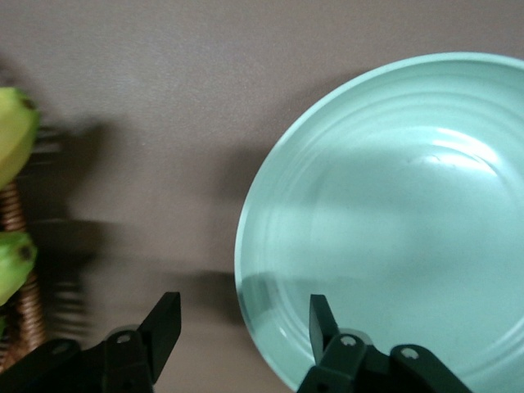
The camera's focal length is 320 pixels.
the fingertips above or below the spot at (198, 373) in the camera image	above
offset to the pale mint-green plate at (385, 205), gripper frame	7.6 centimeters right, 5.8 centimeters up, 1.4 centimeters forward
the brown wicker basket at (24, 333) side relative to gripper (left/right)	left
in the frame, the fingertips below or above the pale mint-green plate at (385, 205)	below
